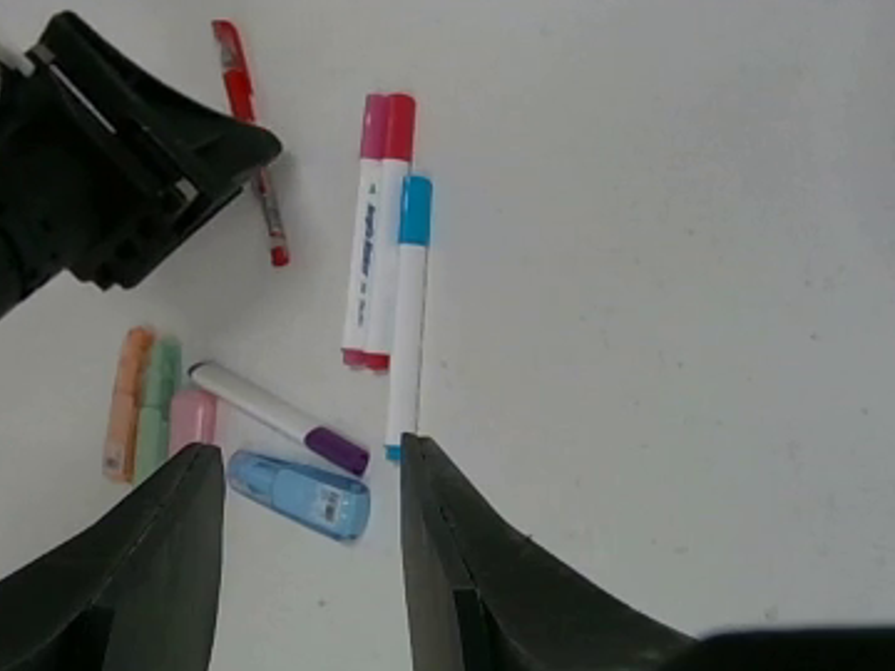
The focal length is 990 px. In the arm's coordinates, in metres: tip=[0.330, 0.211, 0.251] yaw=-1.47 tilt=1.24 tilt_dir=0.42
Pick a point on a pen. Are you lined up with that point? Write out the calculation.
Pen: at (232, 58)
Going straight down, the gripper lands at: (807, 514)
Offset right in the image ≈ -0.253 m
Offset up in the image ≈ 0.249 m
Image right, in the arm's axes = (cos(yaw), sin(yaw)) = (cos(-1.47), sin(-1.47)) = (0.101, -0.995)
Image up, in the arm's axes = (-sin(yaw), cos(yaw)) = (0.995, 0.101)
Move = offset right · image right + offset up · image up = -0.253 · (0.101, -0.995) + 0.249 · (0.995, 0.101) = (0.222, 0.277) m
New position = tip + move = (0.330, 0.211) + (0.222, 0.277) = (0.552, 0.488) m
Length of the move = √(0.222² + 0.277²) = 0.355 m
Lined up (within 0.02 m)? 0.355 ≥ 0.02, so no
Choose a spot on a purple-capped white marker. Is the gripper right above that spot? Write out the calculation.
Purple-capped white marker: at (210, 376)
Going straight down, the gripper lands at: (807, 514)
Offset right in the image ≈ -0.273 m
Offset up in the image ≈ 0.082 m
Image right, in the arm's axes = (cos(yaw), sin(yaw)) = (cos(-1.47), sin(-1.47)) = (0.101, -0.995)
Image up, in the arm's axes = (-sin(yaw), cos(yaw)) = (0.995, 0.101)
Move = offset right · image right + offset up · image up = -0.273 · (0.101, -0.995) + 0.082 · (0.995, 0.101) = (0.054, 0.280) m
New position = tip + move = (0.330, 0.211) + (0.054, 0.280) = (0.384, 0.491) m
Length of the move = √(0.054² + 0.280²) = 0.285 m
Lined up (within 0.02 m)? 0.285 ≥ 0.02, so no
